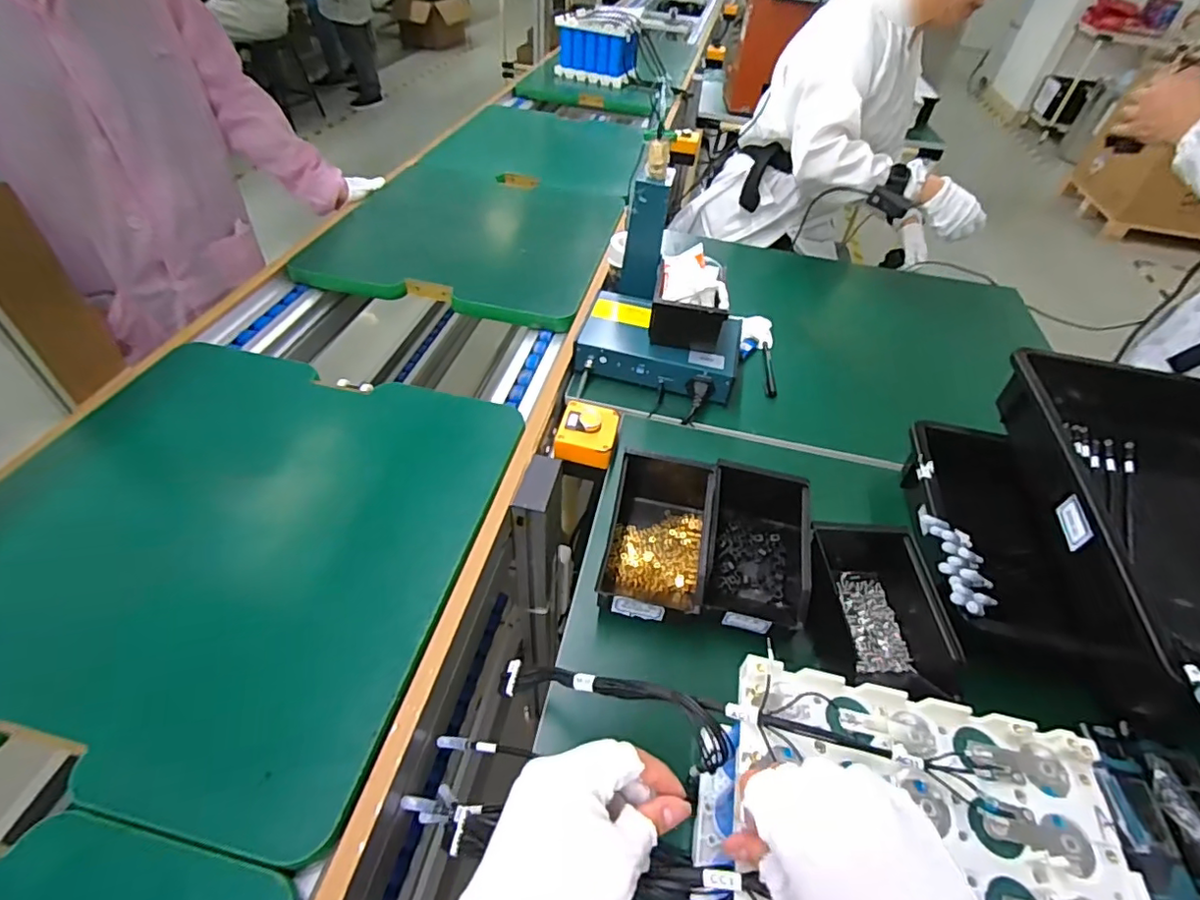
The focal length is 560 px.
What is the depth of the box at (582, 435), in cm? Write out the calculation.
Edge pixels: (595, 404), (578, 465)
Real size ≈ 8.0 cm
Size in pixels = √((595 - 578)² + (465 - 404)²) = 63 px
Depth = focal length × real size / size in pixels = 560 × 8.0 / 63 = 71.1 cm
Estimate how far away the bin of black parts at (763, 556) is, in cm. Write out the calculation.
Edge pixels: (770, 472), (754, 618)
Real size ≈ 15.9 cm
Size in pixels = √((770 - 754)² + (618 - 472)²) = 147 px
Depth = focal length × real size / size in pixels = 560 × 15.9 / 147 = 60.6 cm
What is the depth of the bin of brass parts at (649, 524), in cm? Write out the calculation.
Edge pixels: (672, 457), (645, 604)
Real size ≈ 16.2 cm
Size in pixels = √((672 - 645)² + (604 - 457)²) = 149 px
Depth = focal length × real size / size in pixels = 560 × 16.2 / 149 = 60.9 cm
